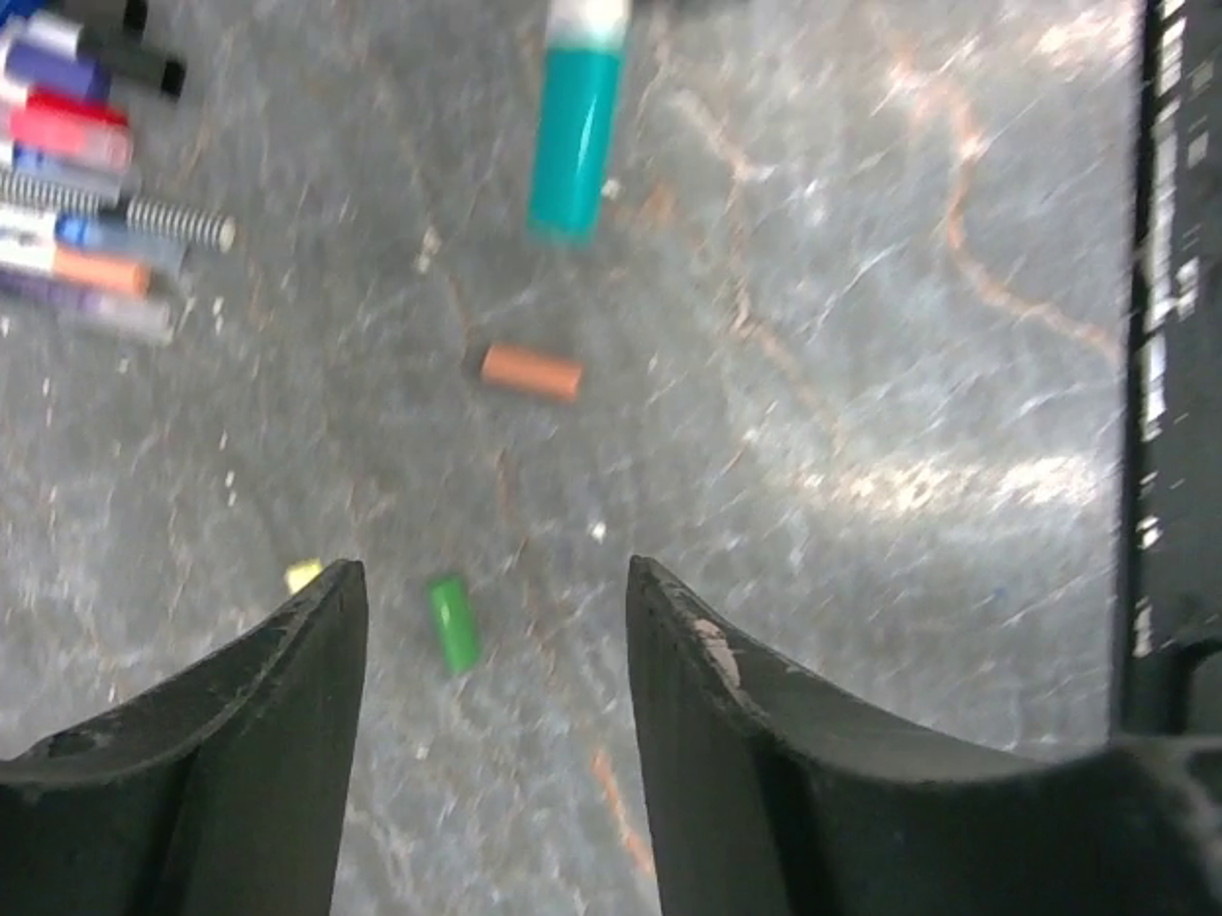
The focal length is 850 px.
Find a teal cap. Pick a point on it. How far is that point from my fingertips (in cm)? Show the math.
Where the fingertips would meet: at (494, 579), depth ≈ 14.9 cm
Teal cap: at (581, 69), depth ≈ 13.0 cm
Ahead = object depth - fingertip depth = 13.0 - 14.9 = -1.9 cm
Right of the fingertips ≈ 1.4 cm
Down from the fingertips ≈ -8.1 cm
Distance = √(ahead² + right² + down²) = √((-1.9)² + 1.4² + (-8.1)²) = 8.4 cm
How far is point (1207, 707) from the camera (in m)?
0.258
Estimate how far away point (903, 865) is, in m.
0.052
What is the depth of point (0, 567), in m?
0.326
